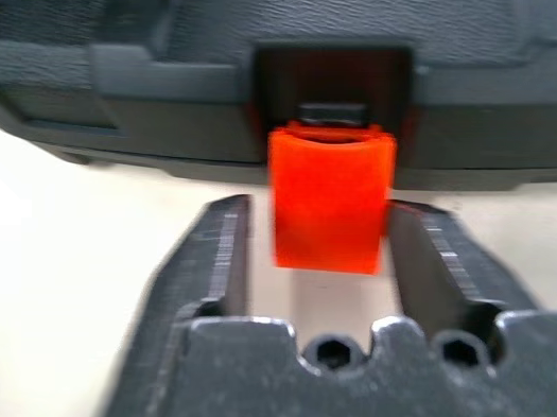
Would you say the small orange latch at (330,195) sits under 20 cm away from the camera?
yep

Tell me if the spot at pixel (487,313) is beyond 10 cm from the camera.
nope

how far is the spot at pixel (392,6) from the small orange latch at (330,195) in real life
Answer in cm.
Roughly 4.5 cm in a straight line.

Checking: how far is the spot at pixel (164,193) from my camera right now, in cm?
Its depth is about 14.5 cm.

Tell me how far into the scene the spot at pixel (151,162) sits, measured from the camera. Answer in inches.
Approximately 5.0 in.

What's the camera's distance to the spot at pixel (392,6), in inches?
3.4 in or so.

